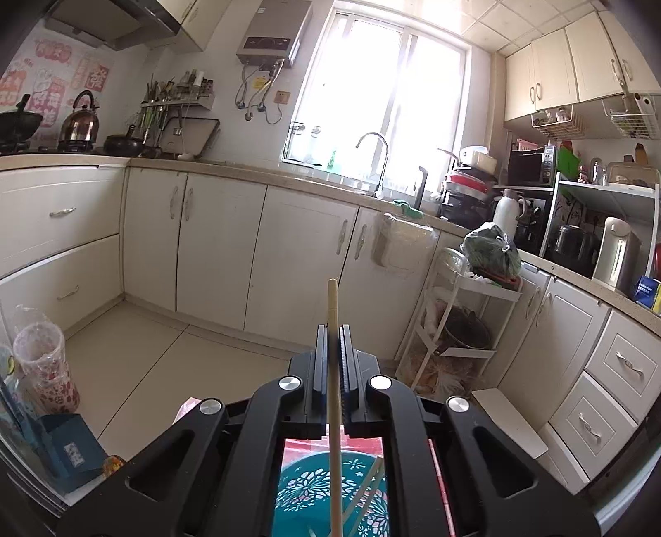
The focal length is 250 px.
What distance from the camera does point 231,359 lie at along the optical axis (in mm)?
1020

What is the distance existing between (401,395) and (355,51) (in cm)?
199.6

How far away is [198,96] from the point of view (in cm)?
114.9

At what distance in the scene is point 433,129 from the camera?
4.777 ft

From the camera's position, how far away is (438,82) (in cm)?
135.9

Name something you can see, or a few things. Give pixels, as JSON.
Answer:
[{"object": "chopstick", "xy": [335, 417]}, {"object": "basket", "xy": [305, 492]}]

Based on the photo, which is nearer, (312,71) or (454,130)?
(312,71)

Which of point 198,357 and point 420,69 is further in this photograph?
point 420,69

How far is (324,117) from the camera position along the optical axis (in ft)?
4.680

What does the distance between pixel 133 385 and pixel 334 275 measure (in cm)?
94.2

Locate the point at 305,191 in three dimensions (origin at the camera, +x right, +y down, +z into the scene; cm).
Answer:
(-8.9, -30.1, 96.0)

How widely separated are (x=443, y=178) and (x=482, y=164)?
358mm

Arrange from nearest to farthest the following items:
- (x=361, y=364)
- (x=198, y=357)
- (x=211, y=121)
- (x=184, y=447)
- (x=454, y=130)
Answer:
(x=184, y=447)
(x=361, y=364)
(x=198, y=357)
(x=211, y=121)
(x=454, y=130)

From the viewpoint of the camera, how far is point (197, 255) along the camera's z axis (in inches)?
40.07

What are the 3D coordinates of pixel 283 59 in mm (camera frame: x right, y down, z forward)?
(-266, -1232, 1111)

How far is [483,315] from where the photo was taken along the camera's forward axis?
1.073m

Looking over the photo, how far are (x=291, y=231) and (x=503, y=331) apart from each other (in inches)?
40.31

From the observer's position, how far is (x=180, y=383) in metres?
0.789
